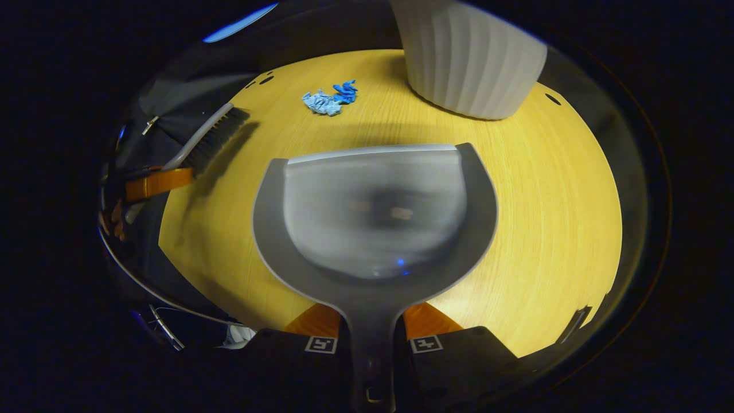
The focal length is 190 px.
How far is the blue trash located at [331, 99] from me, looking through this camera? Answer in inches. Answer: 8.4
How far is the point at [485, 202] from me, looking through this camera? Answer in inches. Answer: 4.9
How far is the dustpan located at [372, 211] from me, looking through this camera? Answer in inches. Answer: 6.4
How far is the point at [362, 317] from me, looking through this camera? Answer in inches. Answer: 3.8
How far is the point at [447, 206] from me, looking through this camera? Answer in inches. Answer: 6.0
